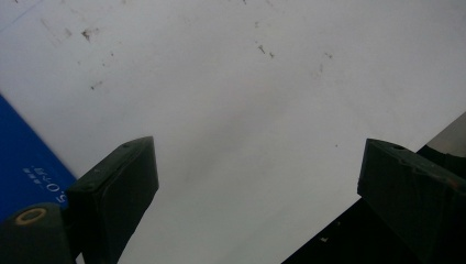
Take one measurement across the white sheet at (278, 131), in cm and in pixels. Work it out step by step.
Real span ≈ 35.2 cm
Edges: (36, 131), (439, 131)
Span in the image = 439 - 36 = 403 px
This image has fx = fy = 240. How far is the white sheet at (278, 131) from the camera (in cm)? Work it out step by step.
Depth = focal length * real span / span in the image = 240 * 35.2 / 403 = 21.0 cm
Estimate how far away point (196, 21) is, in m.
0.197
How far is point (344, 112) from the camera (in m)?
0.212
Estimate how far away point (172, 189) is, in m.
0.202
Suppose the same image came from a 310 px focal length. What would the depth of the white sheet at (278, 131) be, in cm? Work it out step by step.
Depth = focal length * real span / span in the image = 310 * 35.2 / 403 = 27.1 cm
